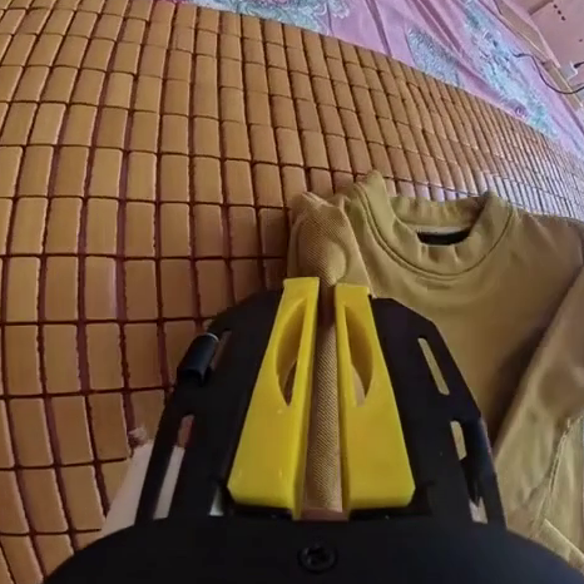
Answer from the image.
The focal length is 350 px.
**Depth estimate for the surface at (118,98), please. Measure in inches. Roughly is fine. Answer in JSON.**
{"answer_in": 9}

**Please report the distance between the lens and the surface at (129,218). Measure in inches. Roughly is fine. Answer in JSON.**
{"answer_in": 8}

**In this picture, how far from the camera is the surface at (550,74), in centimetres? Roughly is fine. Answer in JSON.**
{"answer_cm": 73}

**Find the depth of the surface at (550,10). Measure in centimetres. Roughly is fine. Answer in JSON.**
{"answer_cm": 106}

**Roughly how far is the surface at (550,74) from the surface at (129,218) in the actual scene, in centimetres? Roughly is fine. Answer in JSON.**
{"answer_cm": 116}

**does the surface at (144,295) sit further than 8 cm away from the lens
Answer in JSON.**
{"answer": true}

